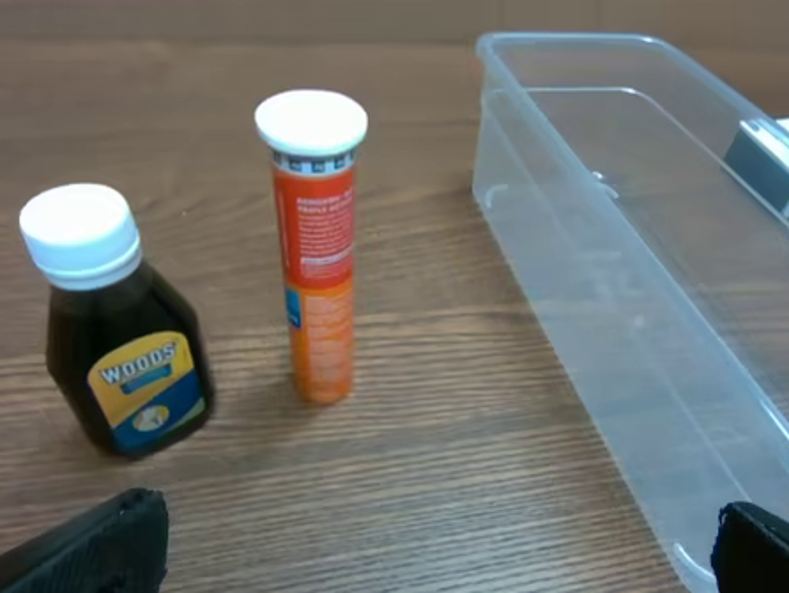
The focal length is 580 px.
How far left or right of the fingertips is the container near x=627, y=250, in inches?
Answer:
right: 2.9 in
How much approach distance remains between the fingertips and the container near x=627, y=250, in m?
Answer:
approximately 0.144 m
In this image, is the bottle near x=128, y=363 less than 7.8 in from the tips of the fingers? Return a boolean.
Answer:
true
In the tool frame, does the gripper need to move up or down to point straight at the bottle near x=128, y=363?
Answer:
down
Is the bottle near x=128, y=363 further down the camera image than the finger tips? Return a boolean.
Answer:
false
